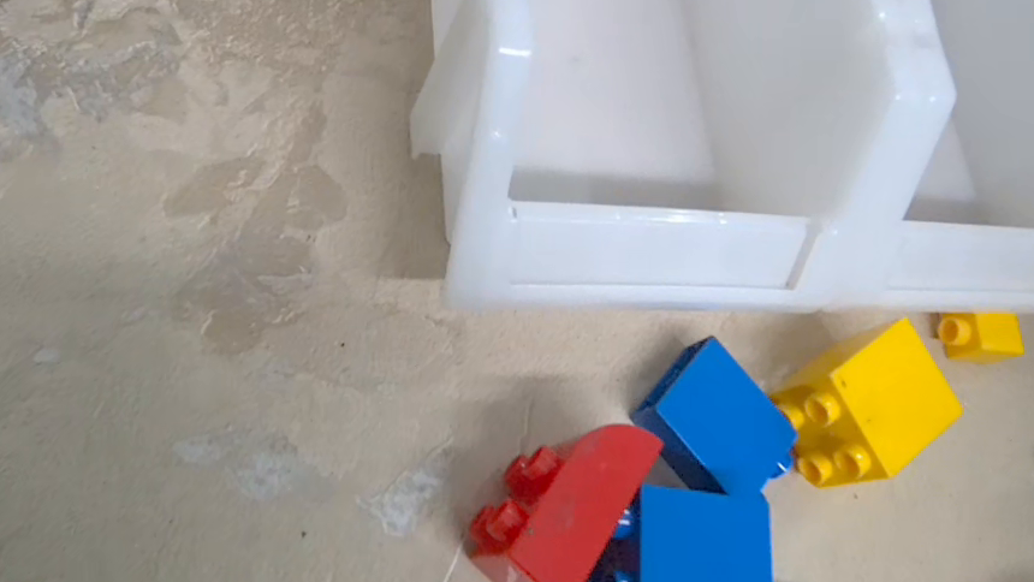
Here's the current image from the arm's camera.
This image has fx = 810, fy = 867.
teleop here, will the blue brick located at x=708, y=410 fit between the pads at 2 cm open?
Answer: No.
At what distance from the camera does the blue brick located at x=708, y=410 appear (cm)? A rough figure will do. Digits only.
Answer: 24
